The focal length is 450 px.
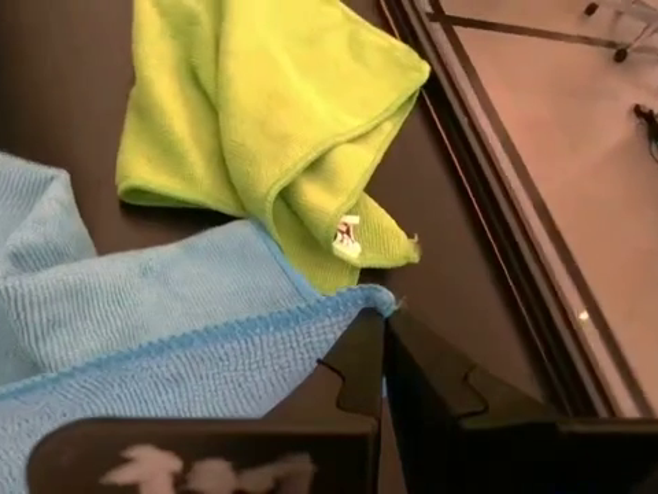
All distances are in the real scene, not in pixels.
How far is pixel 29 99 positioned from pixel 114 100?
0.042 m

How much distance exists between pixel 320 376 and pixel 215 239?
6.53 inches

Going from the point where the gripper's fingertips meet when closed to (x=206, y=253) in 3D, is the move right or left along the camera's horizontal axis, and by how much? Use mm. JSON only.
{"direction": "left", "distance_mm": 73}

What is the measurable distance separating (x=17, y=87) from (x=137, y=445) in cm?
27.8

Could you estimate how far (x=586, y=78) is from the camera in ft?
7.168

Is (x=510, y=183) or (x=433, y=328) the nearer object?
(x=433, y=328)

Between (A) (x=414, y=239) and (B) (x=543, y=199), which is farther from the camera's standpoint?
(B) (x=543, y=199)

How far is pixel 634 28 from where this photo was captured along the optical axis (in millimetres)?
2585

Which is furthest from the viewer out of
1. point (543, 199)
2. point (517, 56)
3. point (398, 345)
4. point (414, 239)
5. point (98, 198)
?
point (517, 56)

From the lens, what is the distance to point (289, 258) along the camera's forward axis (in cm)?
24.0

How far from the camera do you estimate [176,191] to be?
0.744 feet

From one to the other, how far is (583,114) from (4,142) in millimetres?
2304

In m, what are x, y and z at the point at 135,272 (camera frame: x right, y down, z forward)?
(-0.087, 0.011, 0.200)

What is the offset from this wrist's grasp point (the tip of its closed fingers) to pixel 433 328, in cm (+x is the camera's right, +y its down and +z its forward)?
(5.0, 2.9, 15.3)

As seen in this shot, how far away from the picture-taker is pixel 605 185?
1.808 m

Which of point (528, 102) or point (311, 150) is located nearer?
point (311, 150)

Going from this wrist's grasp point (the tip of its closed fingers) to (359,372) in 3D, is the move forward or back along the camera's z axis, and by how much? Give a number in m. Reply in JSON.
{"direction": "back", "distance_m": 0.039}

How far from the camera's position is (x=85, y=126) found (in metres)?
0.245

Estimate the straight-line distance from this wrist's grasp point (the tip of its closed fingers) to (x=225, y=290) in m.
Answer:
0.121

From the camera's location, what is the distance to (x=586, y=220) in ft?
5.478

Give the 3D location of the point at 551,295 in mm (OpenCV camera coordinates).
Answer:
(143, 31, 282)

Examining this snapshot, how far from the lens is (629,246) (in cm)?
167.7

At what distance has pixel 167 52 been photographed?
262 millimetres

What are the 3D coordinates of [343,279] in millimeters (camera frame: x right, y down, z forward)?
(8, 18, 244)

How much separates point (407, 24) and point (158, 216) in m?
0.276

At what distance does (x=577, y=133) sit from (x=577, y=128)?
0.036 metres

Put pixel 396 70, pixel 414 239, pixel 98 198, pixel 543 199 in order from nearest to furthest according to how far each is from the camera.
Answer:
1. pixel 98 198
2. pixel 414 239
3. pixel 396 70
4. pixel 543 199
